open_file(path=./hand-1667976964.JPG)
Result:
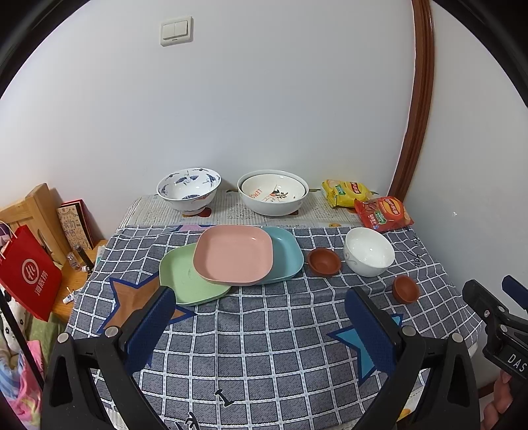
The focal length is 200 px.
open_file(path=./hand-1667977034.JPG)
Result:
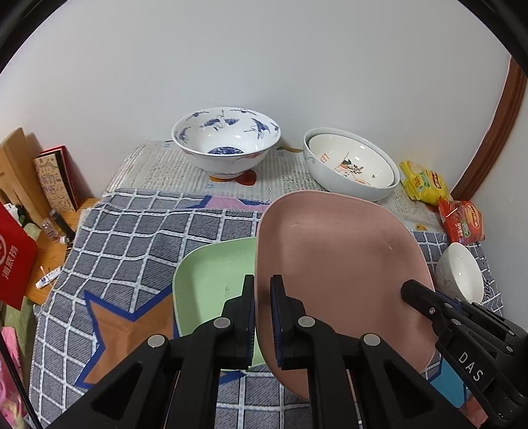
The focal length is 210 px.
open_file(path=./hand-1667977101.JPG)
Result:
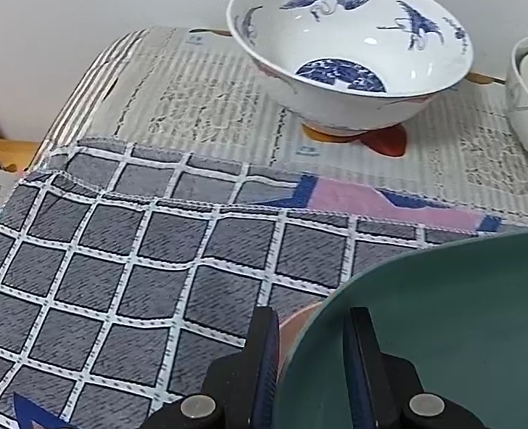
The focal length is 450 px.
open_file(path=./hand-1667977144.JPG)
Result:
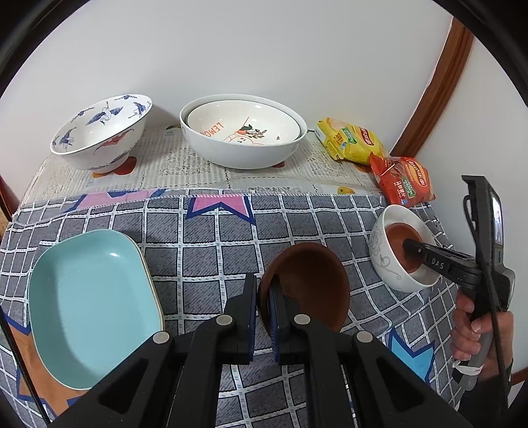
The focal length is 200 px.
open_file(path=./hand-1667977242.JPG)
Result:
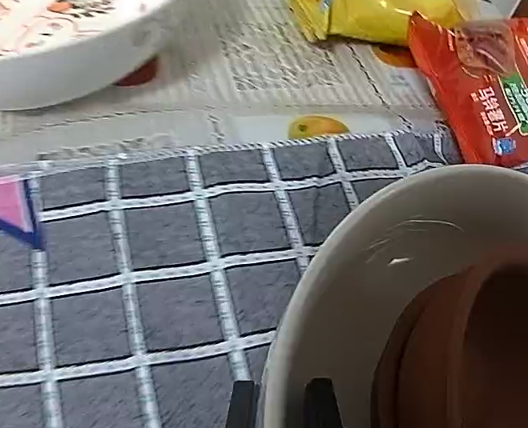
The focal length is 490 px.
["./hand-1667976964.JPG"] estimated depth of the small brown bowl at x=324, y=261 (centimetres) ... 42
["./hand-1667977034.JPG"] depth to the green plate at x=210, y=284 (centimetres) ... 23
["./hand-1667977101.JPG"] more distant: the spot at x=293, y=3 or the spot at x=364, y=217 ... spot at x=293, y=3
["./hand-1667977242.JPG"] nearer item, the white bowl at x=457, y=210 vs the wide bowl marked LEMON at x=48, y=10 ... white bowl
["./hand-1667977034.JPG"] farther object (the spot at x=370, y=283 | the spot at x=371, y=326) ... spot at x=370, y=283
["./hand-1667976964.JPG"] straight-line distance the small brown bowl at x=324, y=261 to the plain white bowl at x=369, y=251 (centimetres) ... 12
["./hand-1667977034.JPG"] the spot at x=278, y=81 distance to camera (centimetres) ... 35
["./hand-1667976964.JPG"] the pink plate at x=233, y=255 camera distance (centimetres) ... 39
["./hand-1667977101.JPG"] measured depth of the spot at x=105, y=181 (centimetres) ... 29
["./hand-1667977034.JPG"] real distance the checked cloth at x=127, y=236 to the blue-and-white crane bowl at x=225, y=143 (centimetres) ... 25
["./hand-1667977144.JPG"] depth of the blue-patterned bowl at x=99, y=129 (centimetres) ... 25
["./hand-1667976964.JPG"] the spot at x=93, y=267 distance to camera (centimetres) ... 56
